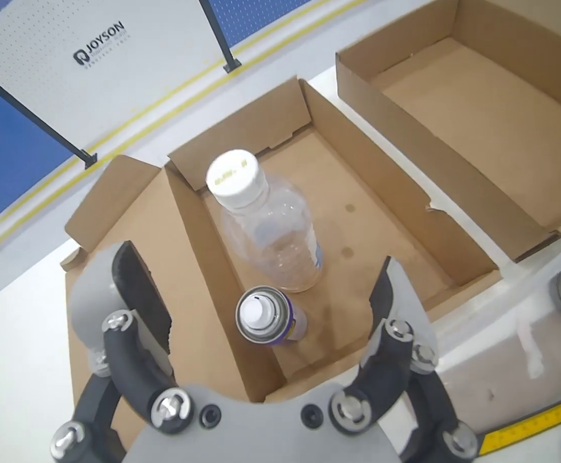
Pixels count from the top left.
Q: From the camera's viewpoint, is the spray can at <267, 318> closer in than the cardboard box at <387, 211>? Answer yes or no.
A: Yes.
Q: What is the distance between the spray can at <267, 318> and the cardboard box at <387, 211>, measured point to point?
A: 7.8 inches.
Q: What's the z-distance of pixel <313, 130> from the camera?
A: 14.5 inches.
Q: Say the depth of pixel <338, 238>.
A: 11.4 inches.
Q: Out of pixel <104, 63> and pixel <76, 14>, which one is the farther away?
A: Pixel <104, 63>.
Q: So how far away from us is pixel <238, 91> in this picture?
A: 73.7 inches.
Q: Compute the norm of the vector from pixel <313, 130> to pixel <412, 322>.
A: 13.1 inches.
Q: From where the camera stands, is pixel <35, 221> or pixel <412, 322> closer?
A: Pixel <412, 322>.
